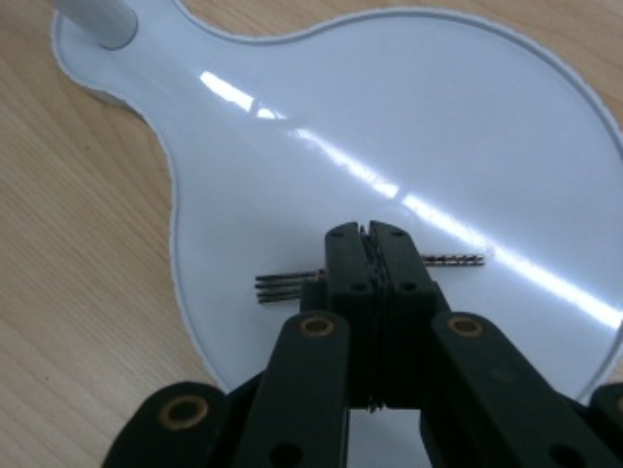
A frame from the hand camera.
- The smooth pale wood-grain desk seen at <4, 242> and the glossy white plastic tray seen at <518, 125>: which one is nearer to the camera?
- The glossy white plastic tray, I think.
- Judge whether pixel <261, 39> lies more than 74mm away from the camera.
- yes
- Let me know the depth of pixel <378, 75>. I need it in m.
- Approximately 0.160m.
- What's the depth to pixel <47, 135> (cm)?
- About 19.7cm from the camera.
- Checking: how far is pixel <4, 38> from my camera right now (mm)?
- Estimated at 207mm.
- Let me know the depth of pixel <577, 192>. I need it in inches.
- Pixel <577, 192> sits about 5.6in away.
